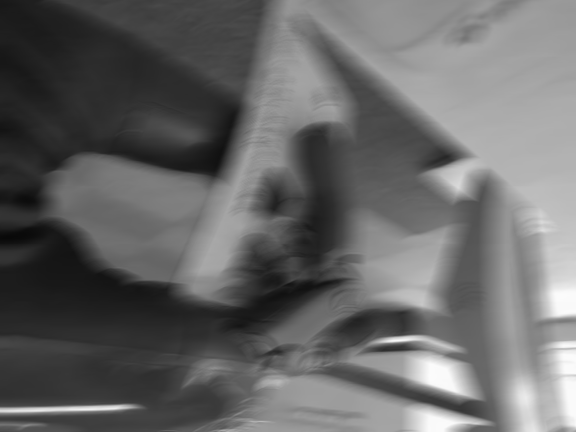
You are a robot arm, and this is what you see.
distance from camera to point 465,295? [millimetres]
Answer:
1108 millimetres
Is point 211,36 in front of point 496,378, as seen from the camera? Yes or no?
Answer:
no
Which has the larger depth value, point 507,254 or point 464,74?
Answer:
point 507,254
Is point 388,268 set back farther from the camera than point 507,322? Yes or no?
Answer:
yes
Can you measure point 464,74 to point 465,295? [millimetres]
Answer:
1074 millimetres
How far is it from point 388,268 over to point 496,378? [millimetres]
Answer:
1374 millimetres
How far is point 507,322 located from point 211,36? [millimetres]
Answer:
1176 millimetres
